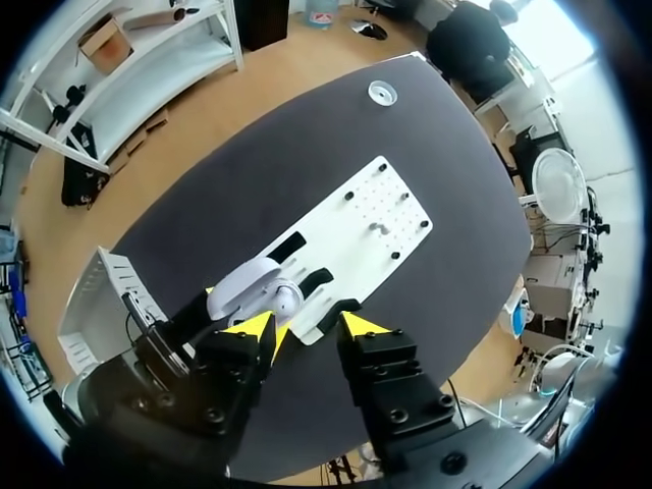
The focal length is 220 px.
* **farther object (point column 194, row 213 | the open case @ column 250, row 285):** point column 194, row 213
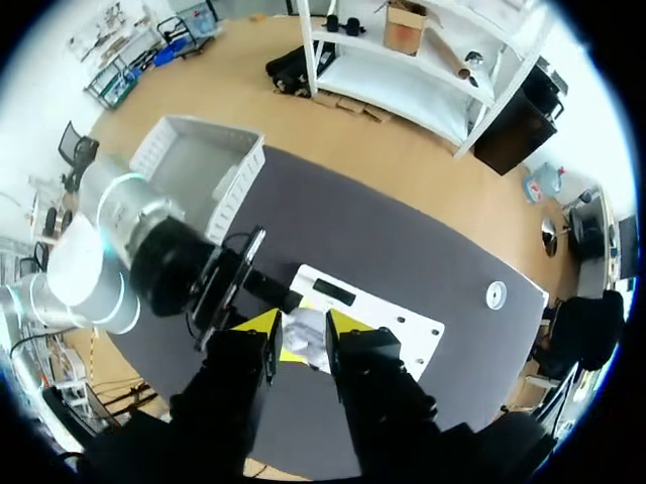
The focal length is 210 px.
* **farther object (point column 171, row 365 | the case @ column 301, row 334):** point column 171, row 365
